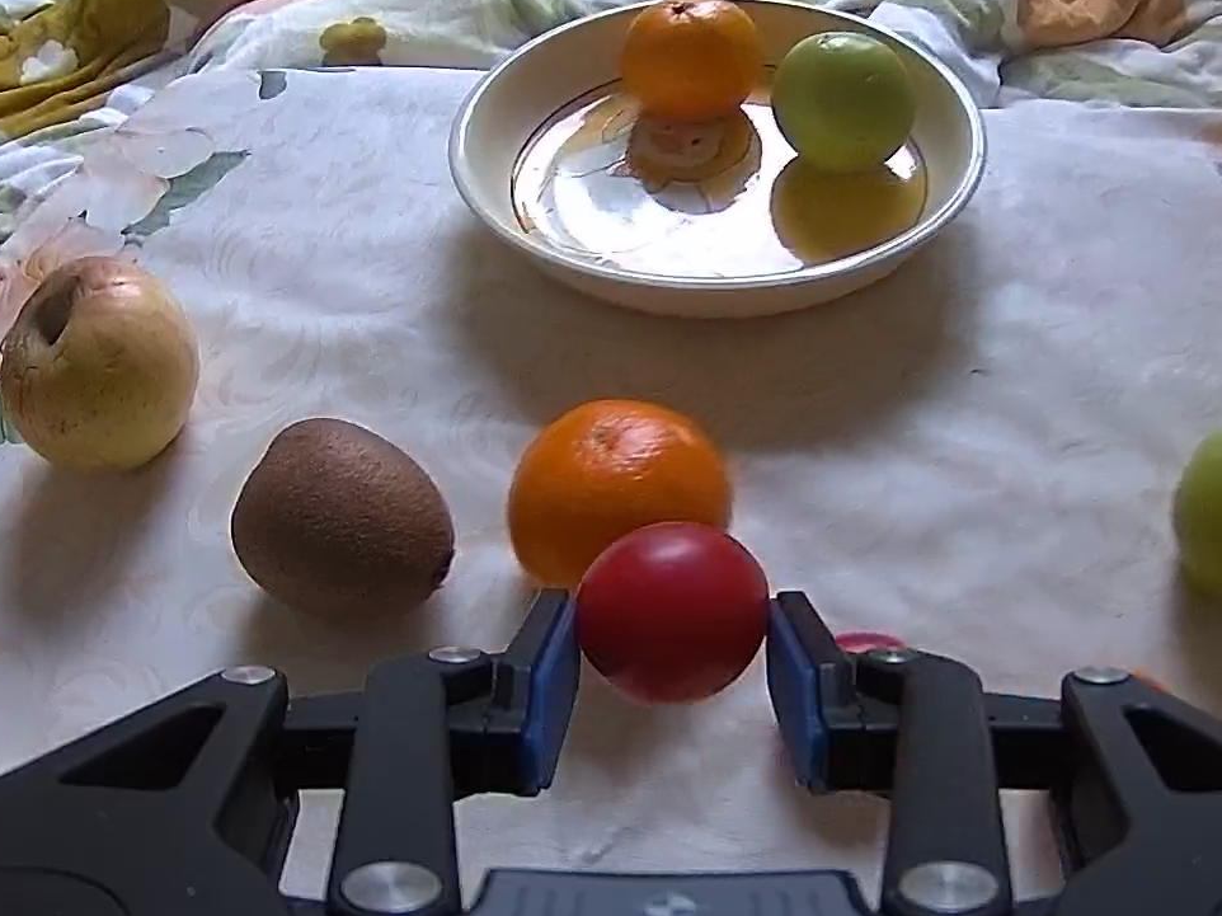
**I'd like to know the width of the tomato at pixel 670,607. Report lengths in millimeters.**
About 27 millimetres across.

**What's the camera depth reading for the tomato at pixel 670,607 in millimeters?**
Roughly 130 millimetres.

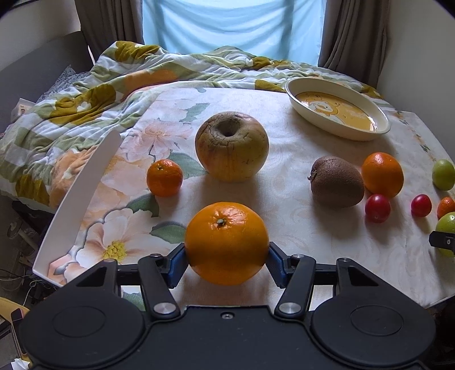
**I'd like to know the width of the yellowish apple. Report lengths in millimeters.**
About 65 millimetres across.

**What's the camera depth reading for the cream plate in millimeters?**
Roughly 336 millimetres.

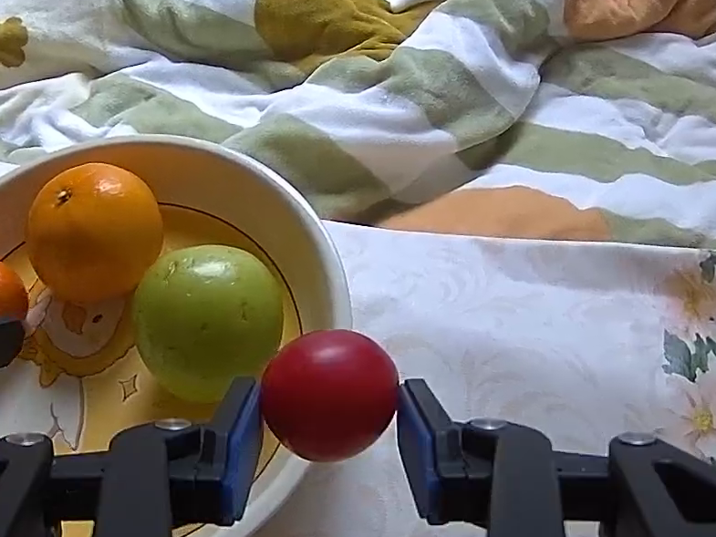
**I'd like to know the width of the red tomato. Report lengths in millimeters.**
About 28 millimetres across.

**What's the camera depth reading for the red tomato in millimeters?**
Roughly 131 millimetres.

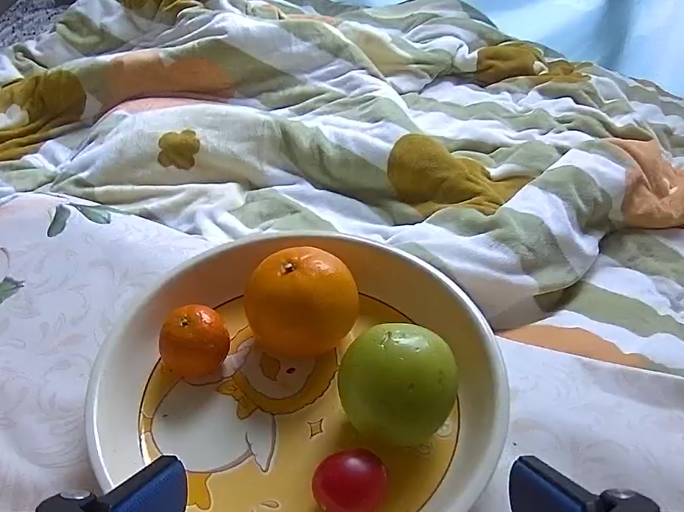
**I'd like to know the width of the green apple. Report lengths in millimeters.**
About 51 millimetres across.

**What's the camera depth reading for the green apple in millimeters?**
Roughly 224 millimetres.

